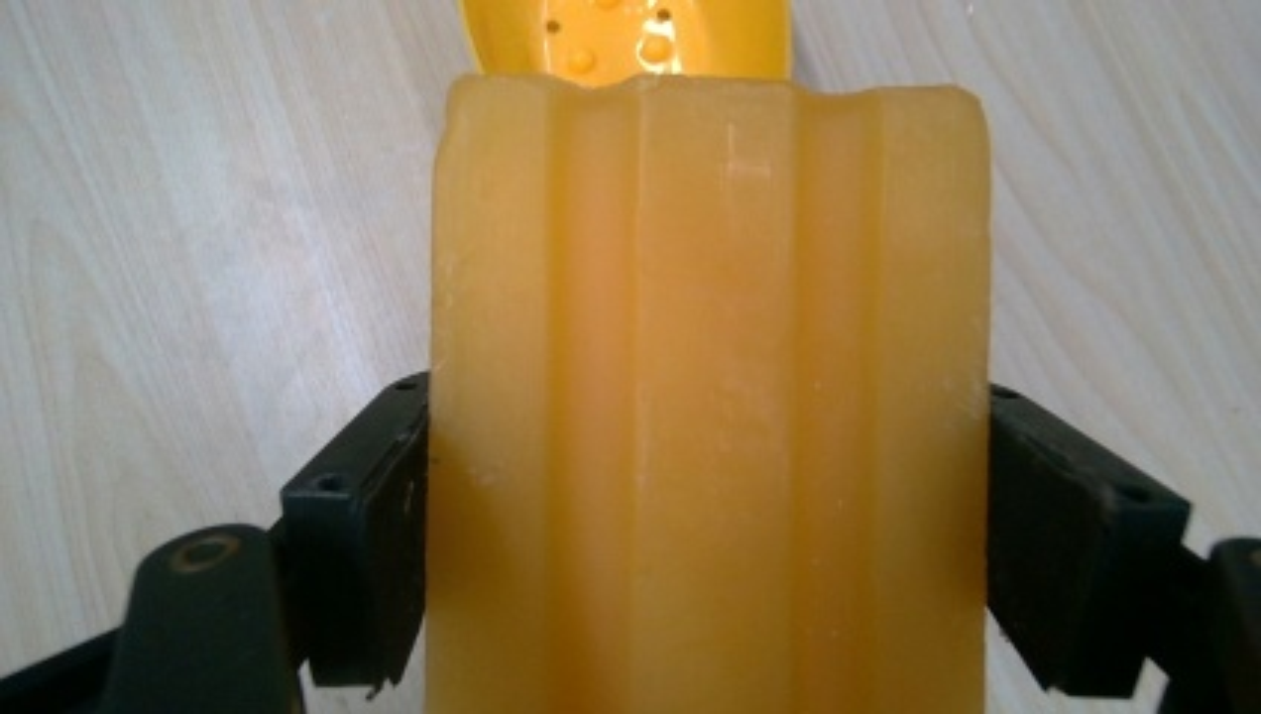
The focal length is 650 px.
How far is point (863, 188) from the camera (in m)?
0.075
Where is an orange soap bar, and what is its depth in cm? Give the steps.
Pixel: (709, 403)
Edge pixels: (429, 392), (988, 398)
Size in the image = √((988 − 429)² + (398 − 392)²) = 559 px
Real size ≈ 6.6 cm
Distance = focal length × real size / size in the image = 650 × 6.6 / 559 = 7.7 cm
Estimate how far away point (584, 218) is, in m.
0.075
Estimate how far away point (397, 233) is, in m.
0.199
